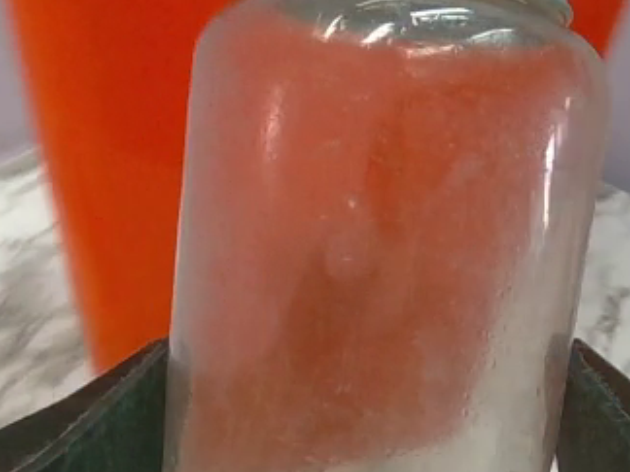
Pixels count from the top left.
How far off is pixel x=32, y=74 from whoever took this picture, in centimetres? 29.5 cm, roughly.
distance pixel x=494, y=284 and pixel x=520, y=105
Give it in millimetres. Approximately 26 mm.
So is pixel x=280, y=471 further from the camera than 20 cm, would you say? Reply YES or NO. NO
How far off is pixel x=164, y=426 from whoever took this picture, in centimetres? 13.4 cm.
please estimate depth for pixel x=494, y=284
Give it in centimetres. The depth is 10.9 cm.
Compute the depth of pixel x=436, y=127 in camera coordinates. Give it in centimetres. The depth is 10.7 cm.
